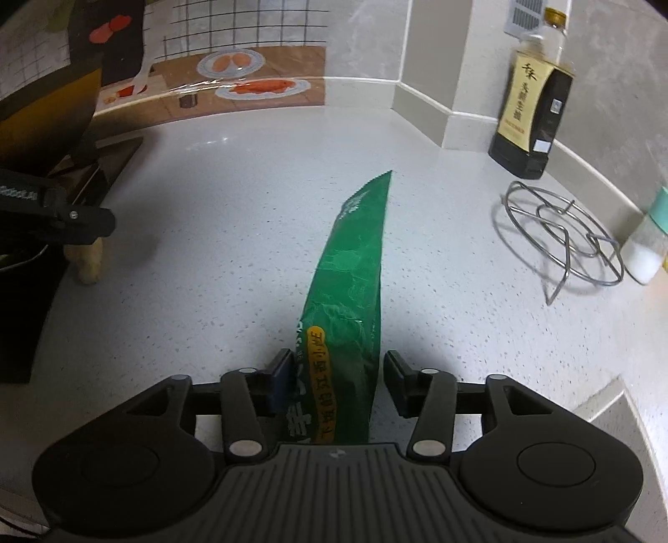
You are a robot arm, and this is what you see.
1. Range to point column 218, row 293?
202 millimeters
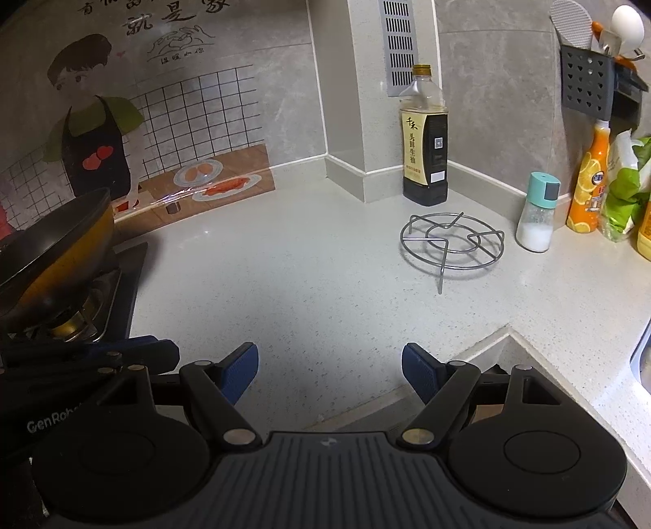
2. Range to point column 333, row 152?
688 millimeters
